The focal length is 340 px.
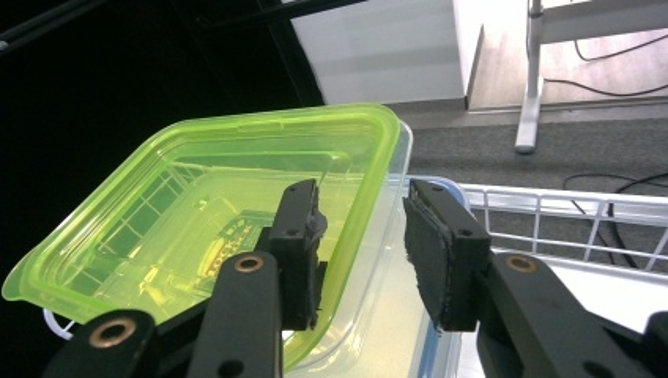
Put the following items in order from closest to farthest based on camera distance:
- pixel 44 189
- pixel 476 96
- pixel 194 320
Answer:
1. pixel 194 320
2. pixel 44 189
3. pixel 476 96

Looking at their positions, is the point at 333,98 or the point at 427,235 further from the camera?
the point at 333,98

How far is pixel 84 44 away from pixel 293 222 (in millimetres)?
1144

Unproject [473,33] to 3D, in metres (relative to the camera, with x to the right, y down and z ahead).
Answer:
(0.745, -0.823, 1.812)

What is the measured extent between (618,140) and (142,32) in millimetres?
1676

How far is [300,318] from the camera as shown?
0.080m

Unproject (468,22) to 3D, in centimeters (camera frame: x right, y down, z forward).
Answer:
(66.8, -81.9, 168.2)

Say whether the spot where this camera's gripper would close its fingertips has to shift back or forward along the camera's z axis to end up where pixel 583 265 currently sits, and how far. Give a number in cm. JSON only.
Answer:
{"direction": "forward", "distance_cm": 7.4}

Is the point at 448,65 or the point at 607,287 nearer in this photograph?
the point at 607,287

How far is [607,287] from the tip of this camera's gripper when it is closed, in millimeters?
153

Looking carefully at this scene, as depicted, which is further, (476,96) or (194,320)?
(476,96)

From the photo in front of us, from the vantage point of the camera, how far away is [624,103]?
1.358m

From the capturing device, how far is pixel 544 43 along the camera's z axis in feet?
4.430

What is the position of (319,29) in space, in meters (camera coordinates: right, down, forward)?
(-0.068, -0.756, 1.619)

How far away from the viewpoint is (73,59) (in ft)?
2.966

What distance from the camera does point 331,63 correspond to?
173.1 cm

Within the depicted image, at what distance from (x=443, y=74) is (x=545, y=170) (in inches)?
25.16

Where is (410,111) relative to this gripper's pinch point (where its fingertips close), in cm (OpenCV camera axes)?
(38.9, -40.7, 165.8)

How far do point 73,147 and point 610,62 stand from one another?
2096mm

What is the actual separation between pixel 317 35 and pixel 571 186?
1249 mm

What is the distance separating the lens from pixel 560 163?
1.263 metres

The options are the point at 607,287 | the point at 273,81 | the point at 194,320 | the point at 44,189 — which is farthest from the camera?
the point at 273,81

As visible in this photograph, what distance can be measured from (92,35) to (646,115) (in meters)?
1.885

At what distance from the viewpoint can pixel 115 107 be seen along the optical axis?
99.9 centimetres

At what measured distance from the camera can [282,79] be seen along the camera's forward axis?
4.516 ft

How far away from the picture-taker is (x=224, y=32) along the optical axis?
47.84 inches

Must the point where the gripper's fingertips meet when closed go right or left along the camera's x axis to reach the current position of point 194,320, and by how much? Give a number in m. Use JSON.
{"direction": "left", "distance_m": 0.035}
